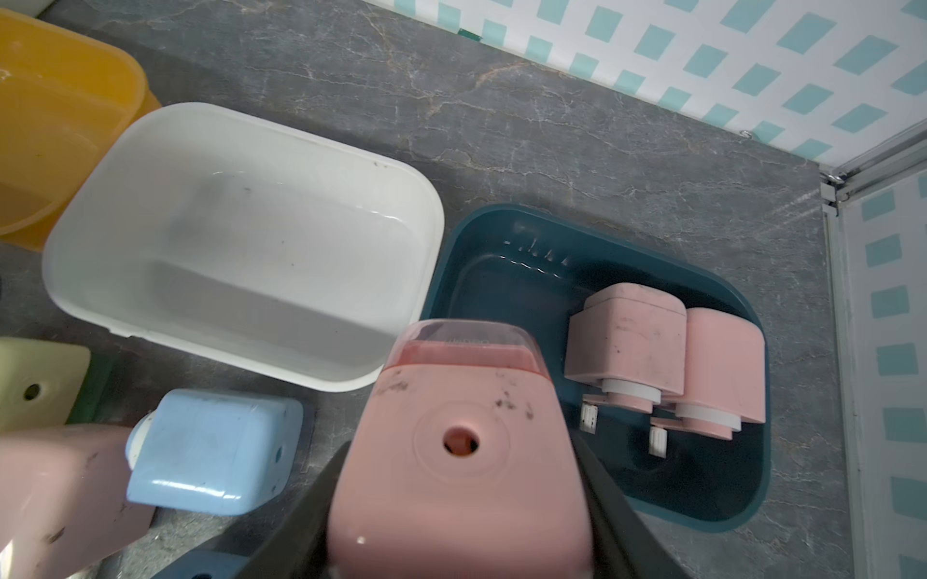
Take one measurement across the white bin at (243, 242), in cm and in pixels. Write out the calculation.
Real span ≈ 17.1 cm
Opposite edges: (210, 357), (278, 124)
Span in pixels = sqrt((278 - 210)^2 + (357 - 124)^2) = 243 px
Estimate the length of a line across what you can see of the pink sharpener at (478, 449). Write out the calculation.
Real span ≈ 4.7 cm
Opposite edges: (350, 449), (571, 449)
Span in pixels = 571 - 350 = 221 px
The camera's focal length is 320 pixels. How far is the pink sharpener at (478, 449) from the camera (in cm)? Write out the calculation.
Distance from the camera = focal length * real span / span in pixels = 320 * 4.7 / 221 = 6.8 cm
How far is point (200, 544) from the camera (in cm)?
22.1
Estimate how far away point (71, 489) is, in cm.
16.5
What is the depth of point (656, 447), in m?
0.254
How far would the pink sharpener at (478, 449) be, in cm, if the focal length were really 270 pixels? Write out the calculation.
Distance from the camera = focal length * real span / span in pixels = 270 * 4.7 / 221 = 5.7 cm
